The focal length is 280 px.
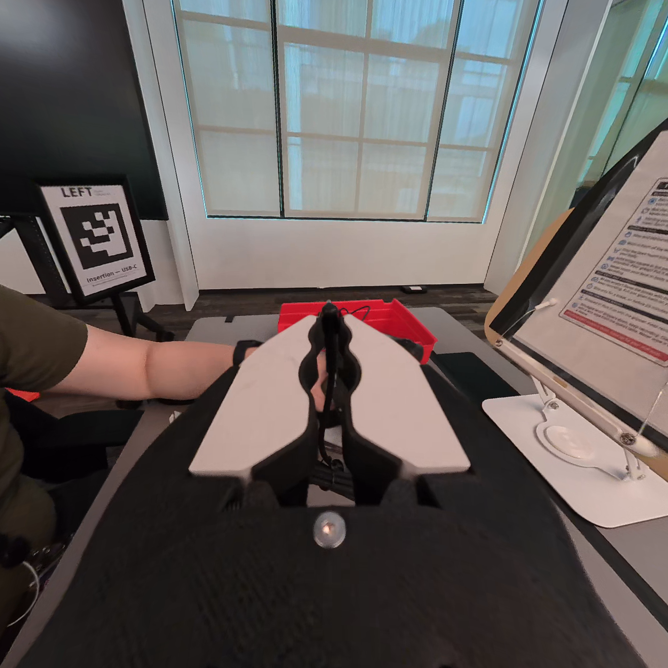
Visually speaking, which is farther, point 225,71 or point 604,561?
point 225,71

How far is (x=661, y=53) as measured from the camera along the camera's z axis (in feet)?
9.09

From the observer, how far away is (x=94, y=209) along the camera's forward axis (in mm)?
730

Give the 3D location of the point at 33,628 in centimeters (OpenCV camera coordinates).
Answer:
(-26.5, 26.0, 24.7)

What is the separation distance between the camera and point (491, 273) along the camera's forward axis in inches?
134.03

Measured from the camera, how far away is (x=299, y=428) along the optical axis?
0.07 metres

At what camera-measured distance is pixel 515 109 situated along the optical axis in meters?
2.70

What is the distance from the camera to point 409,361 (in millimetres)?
98

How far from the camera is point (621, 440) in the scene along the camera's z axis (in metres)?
0.28

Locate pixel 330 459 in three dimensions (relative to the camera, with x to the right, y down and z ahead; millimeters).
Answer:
(-5, 158, 354)

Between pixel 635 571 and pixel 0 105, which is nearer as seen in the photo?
pixel 635 571

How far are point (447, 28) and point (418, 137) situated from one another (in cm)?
78.4

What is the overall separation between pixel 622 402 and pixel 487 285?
11.847ft

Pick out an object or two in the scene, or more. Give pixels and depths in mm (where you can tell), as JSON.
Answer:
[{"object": "marker sign", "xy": [97, 238], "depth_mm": 756}, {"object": "black USB-C cable", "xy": [328, 383]}, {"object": "white stand", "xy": [578, 477], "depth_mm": 393}, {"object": "red bin", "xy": [405, 321], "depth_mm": 641}]

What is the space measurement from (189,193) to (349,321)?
299.9cm

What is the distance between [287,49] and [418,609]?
325.6 cm

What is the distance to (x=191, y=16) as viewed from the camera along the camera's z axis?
208.2 centimetres

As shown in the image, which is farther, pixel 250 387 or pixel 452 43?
pixel 452 43
